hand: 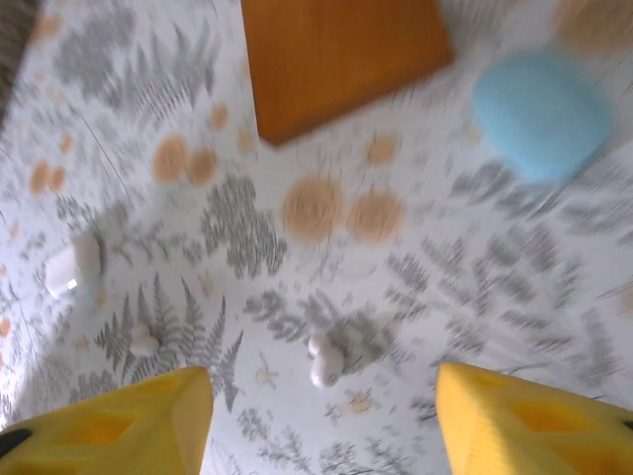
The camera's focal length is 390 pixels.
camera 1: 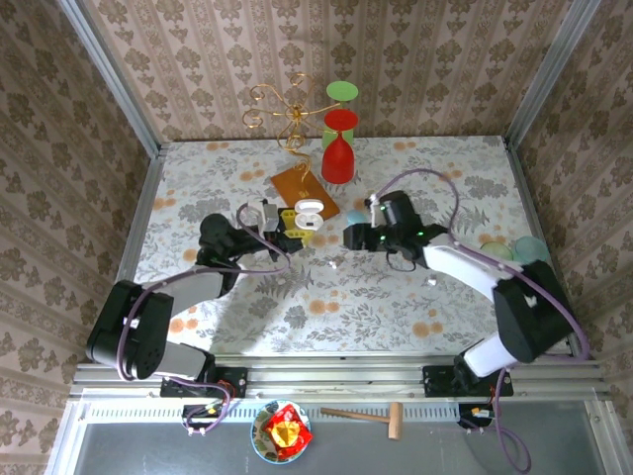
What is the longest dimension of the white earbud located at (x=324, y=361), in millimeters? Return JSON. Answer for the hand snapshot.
{"estimate_mm": 29}
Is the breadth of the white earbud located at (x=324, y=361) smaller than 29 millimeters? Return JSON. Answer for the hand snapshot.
{"estimate": true}
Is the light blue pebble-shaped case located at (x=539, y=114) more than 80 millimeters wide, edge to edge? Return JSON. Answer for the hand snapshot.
{"estimate": false}
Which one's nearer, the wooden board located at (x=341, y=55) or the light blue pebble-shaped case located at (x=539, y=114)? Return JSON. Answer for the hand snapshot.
{"estimate": "light blue pebble-shaped case"}
